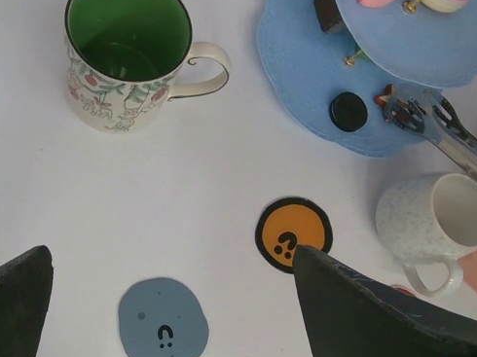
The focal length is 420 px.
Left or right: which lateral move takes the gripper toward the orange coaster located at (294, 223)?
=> right
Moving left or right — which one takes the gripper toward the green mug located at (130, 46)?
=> left
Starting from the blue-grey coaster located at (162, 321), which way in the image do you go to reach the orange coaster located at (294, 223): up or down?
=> up
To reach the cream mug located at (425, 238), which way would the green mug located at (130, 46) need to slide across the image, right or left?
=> right
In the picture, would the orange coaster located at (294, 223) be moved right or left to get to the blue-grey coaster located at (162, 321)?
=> left
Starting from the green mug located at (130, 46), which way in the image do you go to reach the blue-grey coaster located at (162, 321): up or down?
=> down
